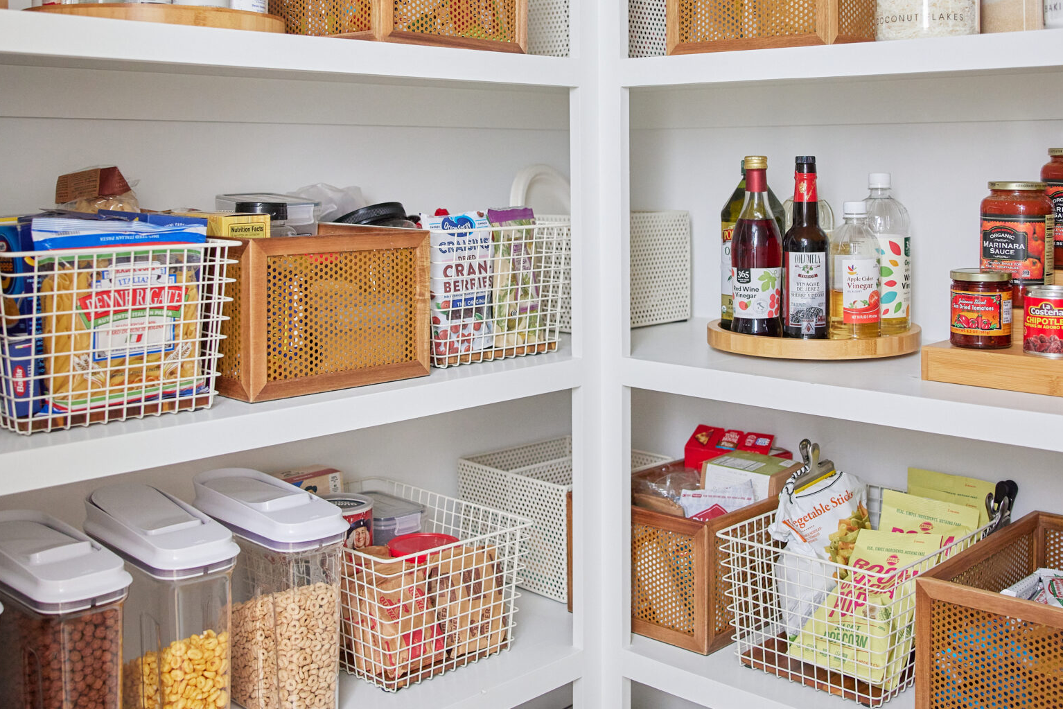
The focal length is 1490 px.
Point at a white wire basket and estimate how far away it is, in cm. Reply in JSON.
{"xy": [823, 615], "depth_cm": 163.7}
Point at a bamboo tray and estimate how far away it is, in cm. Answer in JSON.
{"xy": [176, 15], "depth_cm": 140.6}
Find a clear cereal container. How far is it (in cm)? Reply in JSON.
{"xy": [170, 620], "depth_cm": 143.2}
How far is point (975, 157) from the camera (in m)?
1.833
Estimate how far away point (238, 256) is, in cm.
149.7
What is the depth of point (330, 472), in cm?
184.6
